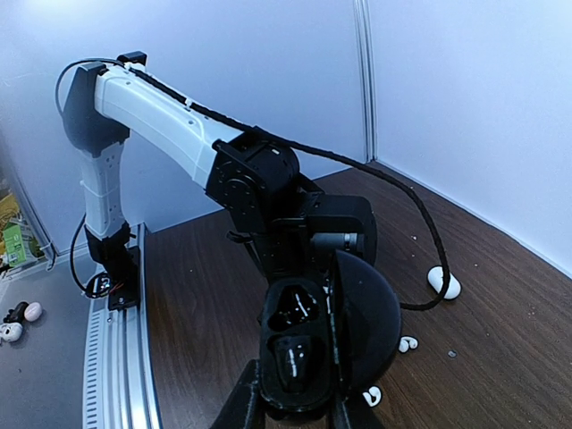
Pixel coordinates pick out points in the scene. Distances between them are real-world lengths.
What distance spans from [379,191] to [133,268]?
1.978ft

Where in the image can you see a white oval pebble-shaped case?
(436,276)

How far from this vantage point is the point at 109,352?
0.407m

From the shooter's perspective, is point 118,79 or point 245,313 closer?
point 118,79

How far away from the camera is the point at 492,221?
0.573 m

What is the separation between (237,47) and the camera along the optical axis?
2.177ft

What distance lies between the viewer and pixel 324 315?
0.086 m

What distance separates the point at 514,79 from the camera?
0.428m

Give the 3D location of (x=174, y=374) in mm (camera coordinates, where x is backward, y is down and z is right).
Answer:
(-374, 235, -167)

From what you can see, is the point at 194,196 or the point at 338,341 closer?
the point at 338,341

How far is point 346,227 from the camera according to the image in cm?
25.9

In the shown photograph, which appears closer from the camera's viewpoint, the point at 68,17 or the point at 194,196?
the point at 68,17

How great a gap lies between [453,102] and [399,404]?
61.2 cm

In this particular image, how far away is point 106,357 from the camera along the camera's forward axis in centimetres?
39.9

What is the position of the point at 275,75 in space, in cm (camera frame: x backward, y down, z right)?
(-73.7, -35.7, -3.8)

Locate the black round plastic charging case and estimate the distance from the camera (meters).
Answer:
[299, 349], 0.072 meters

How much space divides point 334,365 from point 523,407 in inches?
15.28

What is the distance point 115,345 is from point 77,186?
43.8 cm

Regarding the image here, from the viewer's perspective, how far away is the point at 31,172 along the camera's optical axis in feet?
1.851
